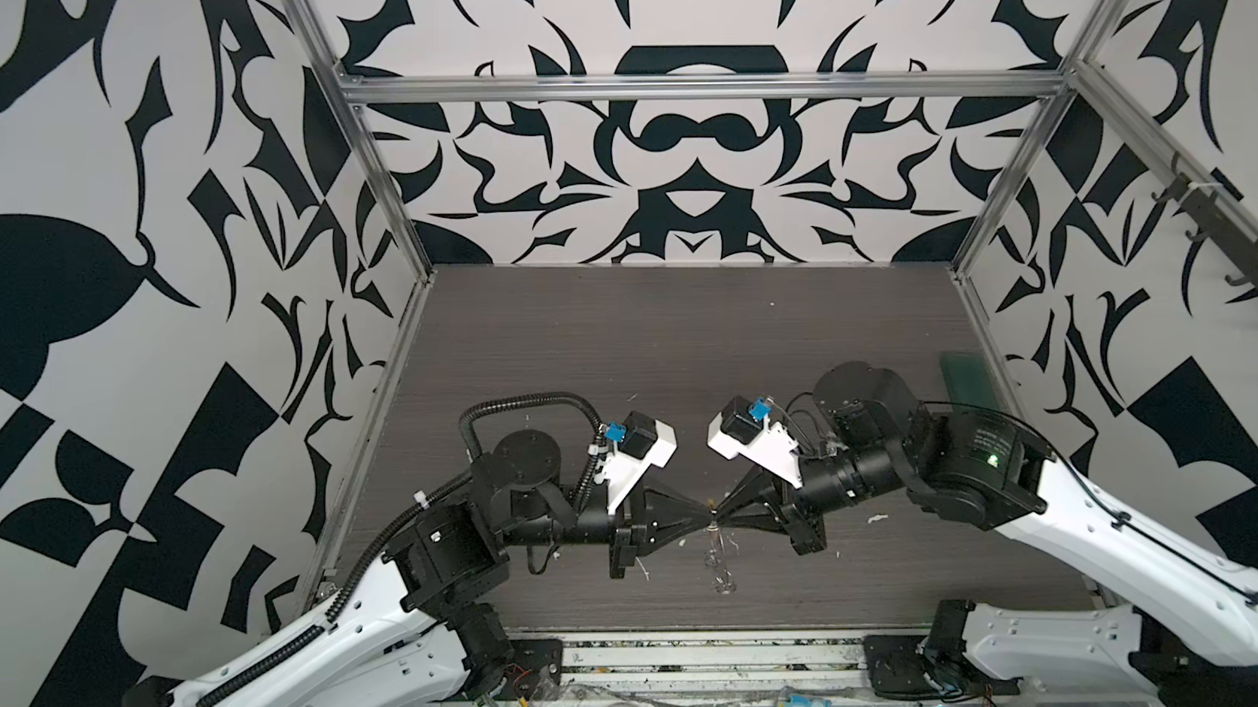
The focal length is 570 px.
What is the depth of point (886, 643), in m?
0.772
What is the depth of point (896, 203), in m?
1.165
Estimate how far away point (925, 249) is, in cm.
124.6
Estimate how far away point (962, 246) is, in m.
1.237
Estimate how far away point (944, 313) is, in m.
1.197
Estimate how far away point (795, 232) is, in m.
1.210
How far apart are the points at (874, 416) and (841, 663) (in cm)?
50.2
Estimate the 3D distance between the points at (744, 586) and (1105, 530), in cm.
51.6
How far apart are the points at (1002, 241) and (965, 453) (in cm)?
88.4
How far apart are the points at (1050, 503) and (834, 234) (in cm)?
86.9
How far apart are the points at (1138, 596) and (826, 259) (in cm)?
91.8
